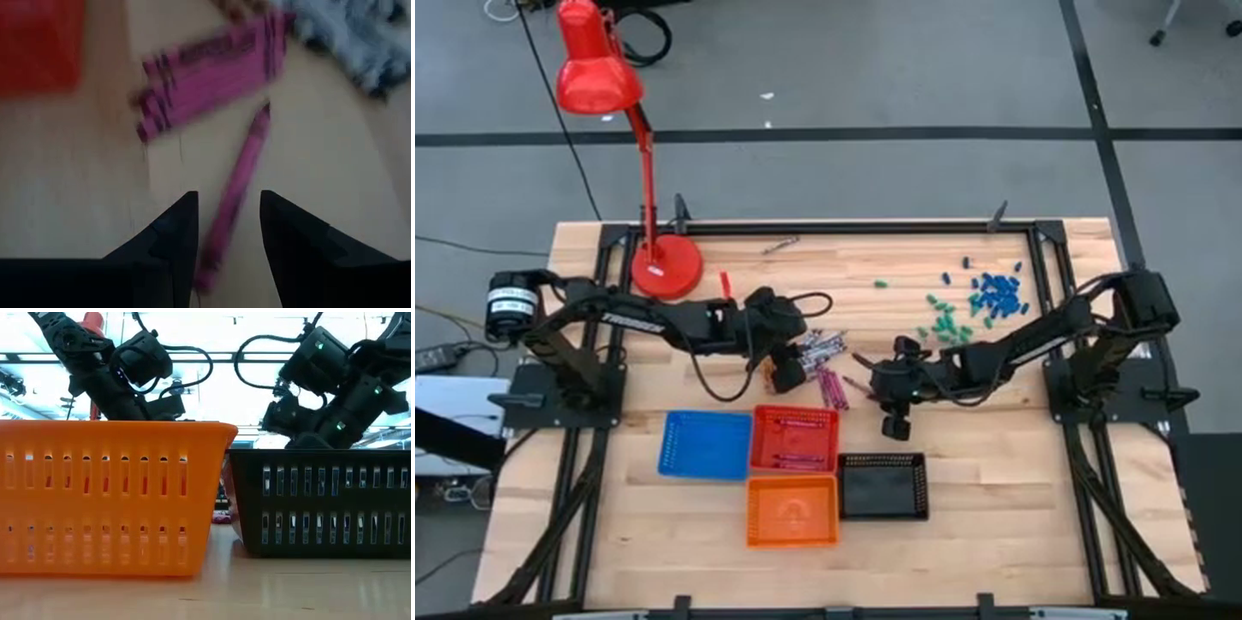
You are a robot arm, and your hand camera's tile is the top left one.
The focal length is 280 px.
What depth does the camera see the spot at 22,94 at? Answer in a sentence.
From the viewpoint of this photo, the spot at 22,94 is 13.1 centimeters away.
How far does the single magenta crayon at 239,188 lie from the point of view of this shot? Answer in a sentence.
The single magenta crayon at 239,188 lies at roughly 12.0 centimeters from the camera.
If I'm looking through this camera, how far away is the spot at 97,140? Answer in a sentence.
The spot at 97,140 sits 12.8 centimeters from the camera.
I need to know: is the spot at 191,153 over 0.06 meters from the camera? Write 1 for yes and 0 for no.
1
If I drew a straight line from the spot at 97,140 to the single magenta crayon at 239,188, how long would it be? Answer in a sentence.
The actual distance between the spot at 97,140 and the single magenta crayon at 239,188 is close to 6.8 centimeters.
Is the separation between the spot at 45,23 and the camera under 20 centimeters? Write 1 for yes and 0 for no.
1
